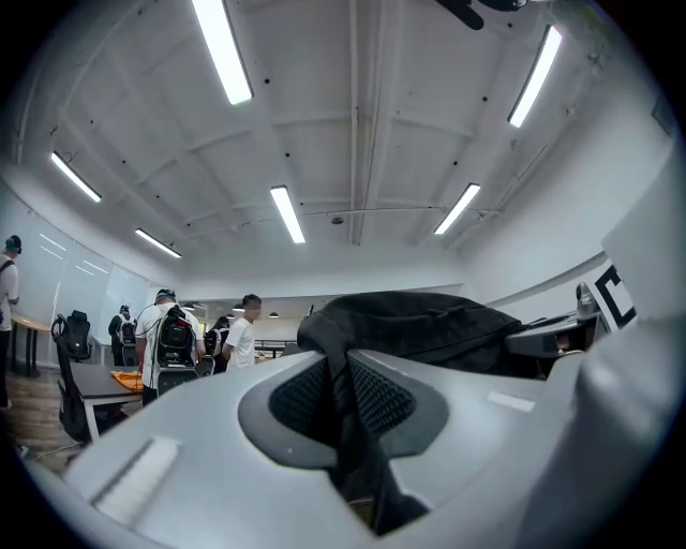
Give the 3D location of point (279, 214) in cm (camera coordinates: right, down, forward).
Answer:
(-131.2, -126.1, 332.8)

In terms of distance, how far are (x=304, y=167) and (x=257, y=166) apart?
2.624 ft

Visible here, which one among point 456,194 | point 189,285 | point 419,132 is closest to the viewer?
point 419,132

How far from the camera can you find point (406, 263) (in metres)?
3.907

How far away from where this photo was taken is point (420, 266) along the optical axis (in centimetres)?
386.2

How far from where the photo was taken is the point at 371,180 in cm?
232.6

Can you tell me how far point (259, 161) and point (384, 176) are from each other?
204.7cm

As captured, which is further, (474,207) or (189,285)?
(189,285)

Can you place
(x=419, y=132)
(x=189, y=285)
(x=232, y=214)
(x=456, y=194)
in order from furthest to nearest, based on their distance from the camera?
(x=189, y=285), (x=232, y=214), (x=456, y=194), (x=419, y=132)

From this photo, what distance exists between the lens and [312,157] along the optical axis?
7.109 feet

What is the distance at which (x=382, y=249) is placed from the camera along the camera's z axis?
13.337 feet

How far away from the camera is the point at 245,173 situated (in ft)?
7.577

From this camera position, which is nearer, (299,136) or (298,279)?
(299,136)

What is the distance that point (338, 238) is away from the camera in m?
4.104

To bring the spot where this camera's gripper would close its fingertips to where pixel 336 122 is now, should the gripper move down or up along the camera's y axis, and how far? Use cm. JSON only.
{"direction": "up", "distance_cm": 202.2}

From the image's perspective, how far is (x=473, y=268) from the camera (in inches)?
135.83

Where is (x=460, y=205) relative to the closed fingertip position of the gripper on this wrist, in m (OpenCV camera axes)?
(1.847, -1.077, 1.917)

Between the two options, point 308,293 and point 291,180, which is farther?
point 308,293

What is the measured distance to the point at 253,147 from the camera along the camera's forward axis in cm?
191.5

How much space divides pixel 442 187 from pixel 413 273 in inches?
82.29

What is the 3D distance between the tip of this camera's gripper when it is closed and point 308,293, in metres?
3.681

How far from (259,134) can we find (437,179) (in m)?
2.918

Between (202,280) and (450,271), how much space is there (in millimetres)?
6885

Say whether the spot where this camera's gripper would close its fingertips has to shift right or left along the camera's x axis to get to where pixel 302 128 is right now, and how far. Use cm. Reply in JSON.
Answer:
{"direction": "left", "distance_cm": 49.5}

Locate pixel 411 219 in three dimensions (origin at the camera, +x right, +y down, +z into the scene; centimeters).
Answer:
(161.6, -119.0, 335.3)

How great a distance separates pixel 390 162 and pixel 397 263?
2.389m

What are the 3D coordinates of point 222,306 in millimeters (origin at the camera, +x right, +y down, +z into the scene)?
(-4349, 1271, 5217)
